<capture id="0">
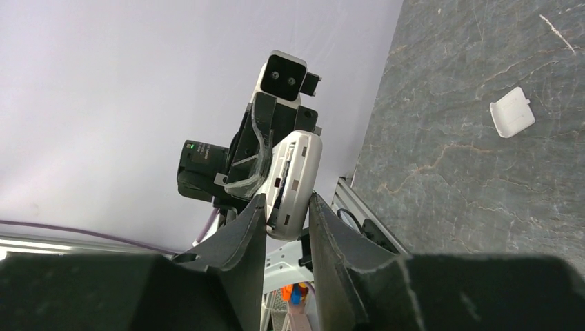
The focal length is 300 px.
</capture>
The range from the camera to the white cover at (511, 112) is 32.6 cm.
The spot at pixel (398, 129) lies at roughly 55.5 cm from the camera.
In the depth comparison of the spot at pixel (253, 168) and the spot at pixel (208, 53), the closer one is the spot at pixel (253, 168).
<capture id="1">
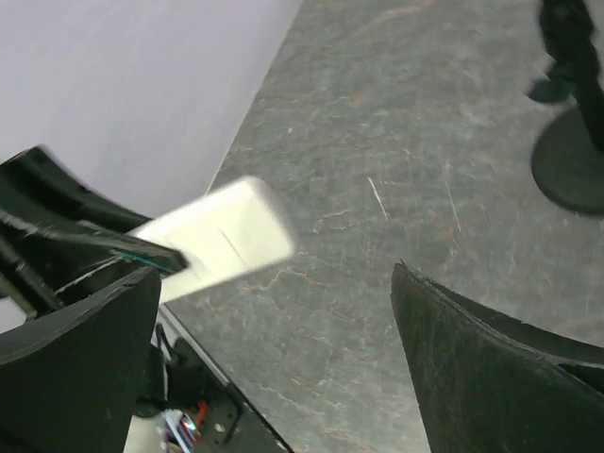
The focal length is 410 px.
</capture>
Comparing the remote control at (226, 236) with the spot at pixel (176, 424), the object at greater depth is the spot at pixel (176, 424).
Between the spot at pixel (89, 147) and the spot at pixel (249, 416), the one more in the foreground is the spot at pixel (249, 416).
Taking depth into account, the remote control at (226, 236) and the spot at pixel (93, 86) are 57.5 cm apart.
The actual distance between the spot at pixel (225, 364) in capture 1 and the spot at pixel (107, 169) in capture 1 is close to 40.7 cm.
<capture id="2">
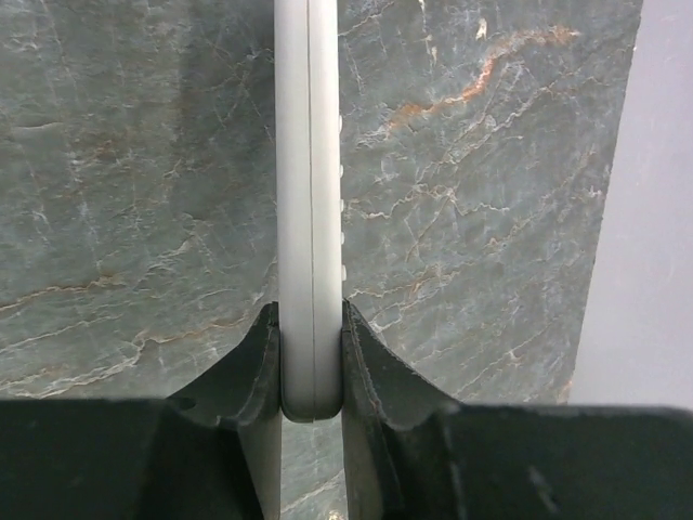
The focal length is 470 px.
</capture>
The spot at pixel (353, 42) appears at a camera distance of 19.1 cm.
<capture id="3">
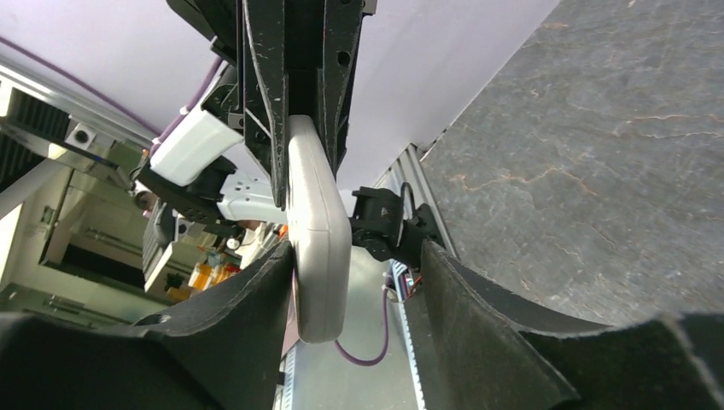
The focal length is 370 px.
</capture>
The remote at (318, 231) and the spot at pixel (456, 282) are 4.2 cm apart.
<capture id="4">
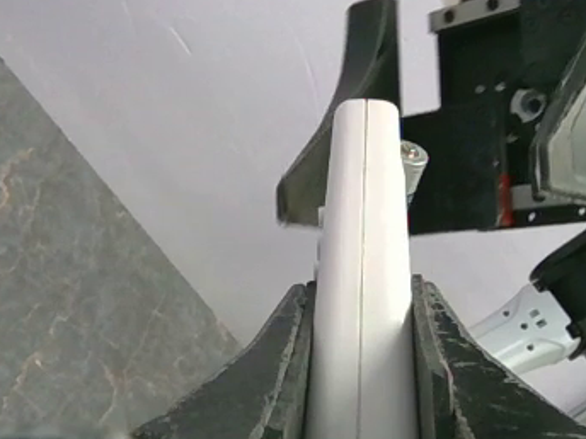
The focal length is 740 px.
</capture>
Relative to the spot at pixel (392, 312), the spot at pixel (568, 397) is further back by 74.2 cm.
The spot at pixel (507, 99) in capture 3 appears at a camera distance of 59.8 cm.
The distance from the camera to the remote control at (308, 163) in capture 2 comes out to 11.7 cm.
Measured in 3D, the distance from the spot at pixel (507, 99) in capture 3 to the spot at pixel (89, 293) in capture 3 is 563.1 cm.
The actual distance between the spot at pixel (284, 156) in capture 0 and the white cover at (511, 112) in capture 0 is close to 30.6 cm.
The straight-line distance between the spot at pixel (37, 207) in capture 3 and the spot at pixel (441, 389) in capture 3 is 539.1 cm.
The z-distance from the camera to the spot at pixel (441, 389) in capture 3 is 43.9 cm.
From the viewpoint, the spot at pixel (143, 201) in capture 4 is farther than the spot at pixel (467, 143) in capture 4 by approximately 61.6 cm.
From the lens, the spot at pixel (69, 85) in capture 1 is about 63.5 cm away.
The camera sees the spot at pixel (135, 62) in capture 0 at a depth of 64.3 cm.
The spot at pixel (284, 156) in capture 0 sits 15.3 cm from the camera.
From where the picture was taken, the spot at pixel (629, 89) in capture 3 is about 41.5 cm away.
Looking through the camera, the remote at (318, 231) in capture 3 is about 11.2 cm away.
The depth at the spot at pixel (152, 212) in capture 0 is 75.7 cm.
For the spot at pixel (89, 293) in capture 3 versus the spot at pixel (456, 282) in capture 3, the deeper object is the spot at pixel (89, 293) in capture 3.
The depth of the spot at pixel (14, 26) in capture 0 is 59.3 cm.
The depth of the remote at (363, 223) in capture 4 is 13.8 cm.
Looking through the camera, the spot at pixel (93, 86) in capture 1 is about 65.8 cm away.
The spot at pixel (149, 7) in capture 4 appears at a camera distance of 86.0 cm.
